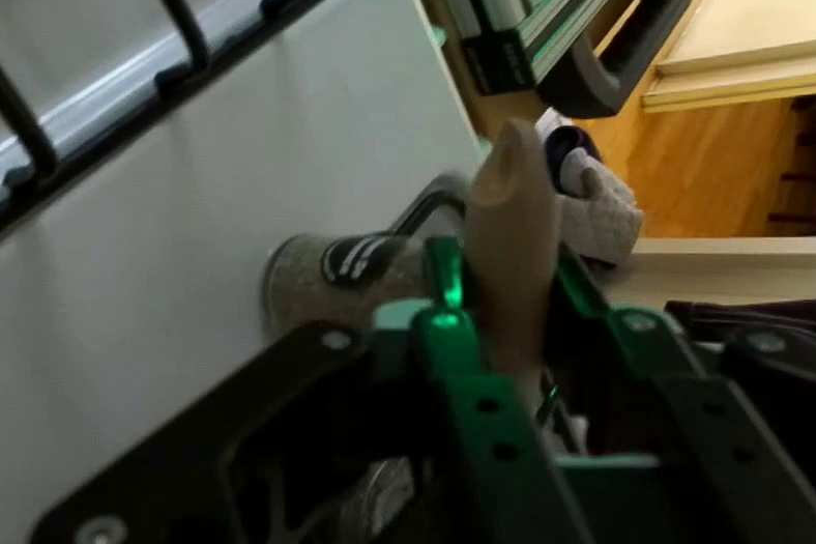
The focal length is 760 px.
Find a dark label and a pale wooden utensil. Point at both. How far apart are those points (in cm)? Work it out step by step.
Dark label: pixel (340, 276), depth ≈ 24.7 cm
Pale wooden utensil: pixel (514, 216), depth ≈ 14.4 cm
Offset in the image plane ≈ 4.1 cm
Depth offset = 24.7 - 14.4 = 10.3 cm
Straight-line distance = sqrt(offset in the image plane^2 + depth offset^2) = sqrt(4.1^2 + 10.3^2) = 11.1 cm
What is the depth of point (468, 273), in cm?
15.2
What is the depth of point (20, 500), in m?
0.21
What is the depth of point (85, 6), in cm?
25.4
